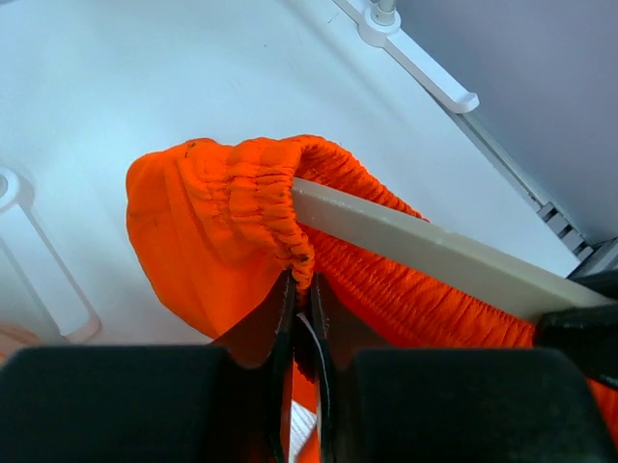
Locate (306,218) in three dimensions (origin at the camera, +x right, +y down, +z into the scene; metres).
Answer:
(-0.001, -0.006, 0.143)

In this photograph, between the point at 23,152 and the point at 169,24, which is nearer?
the point at 23,152

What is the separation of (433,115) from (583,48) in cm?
17.9

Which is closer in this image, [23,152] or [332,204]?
[332,204]

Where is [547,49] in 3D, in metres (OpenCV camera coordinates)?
(0.285, -0.223, 0.446)

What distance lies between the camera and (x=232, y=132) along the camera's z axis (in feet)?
1.532

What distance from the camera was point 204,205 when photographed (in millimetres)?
147

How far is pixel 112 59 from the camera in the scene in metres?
0.474

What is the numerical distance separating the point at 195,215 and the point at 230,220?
21 millimetres

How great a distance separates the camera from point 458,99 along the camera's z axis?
522 mm

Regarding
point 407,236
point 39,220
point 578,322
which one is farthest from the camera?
point 39,220

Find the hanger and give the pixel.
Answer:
[435, 254]

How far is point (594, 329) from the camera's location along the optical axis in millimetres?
89

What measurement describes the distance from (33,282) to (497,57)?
23.76 inches

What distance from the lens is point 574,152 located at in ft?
1.595

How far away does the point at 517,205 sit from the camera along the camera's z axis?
19.90 inches

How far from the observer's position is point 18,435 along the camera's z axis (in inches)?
1.17

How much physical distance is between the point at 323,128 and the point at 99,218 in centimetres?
28.6
